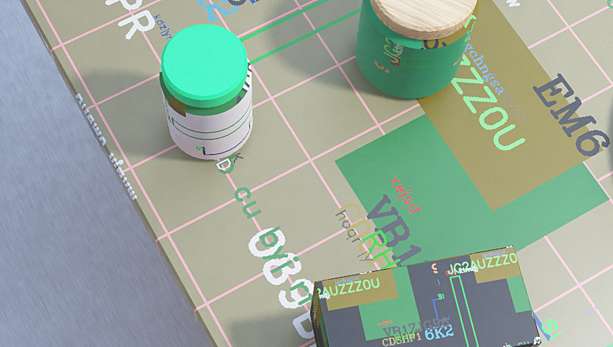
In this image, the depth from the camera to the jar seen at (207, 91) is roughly 67.6 cm.
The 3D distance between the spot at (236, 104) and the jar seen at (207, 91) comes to 2.7 cm.
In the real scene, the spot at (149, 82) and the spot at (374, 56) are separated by 16.9 cm, point to point.
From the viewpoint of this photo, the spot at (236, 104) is 69.5 cm away.
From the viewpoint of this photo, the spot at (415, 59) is 72.7 cm away.
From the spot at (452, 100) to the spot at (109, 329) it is 72.8 cm.
